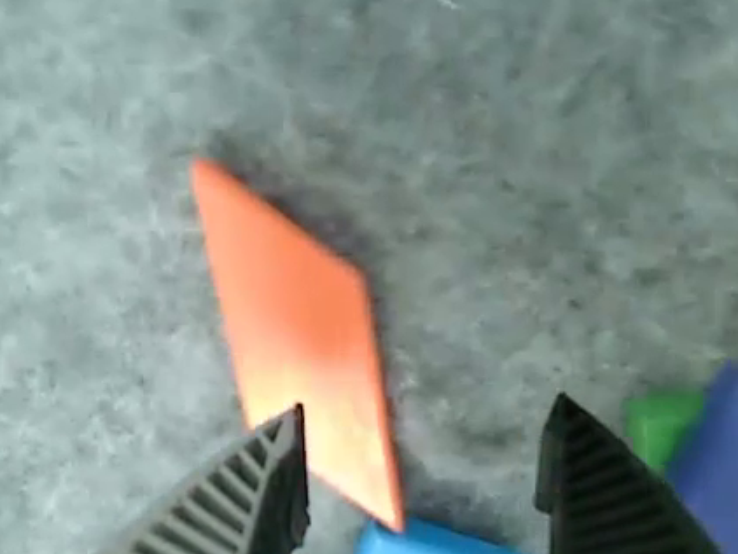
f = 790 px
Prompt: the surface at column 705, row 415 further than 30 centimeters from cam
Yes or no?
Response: No.

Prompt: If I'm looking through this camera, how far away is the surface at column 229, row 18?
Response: 13 centimeters.

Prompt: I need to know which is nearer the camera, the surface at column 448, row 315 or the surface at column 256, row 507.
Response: The surface at column 256, row 507.

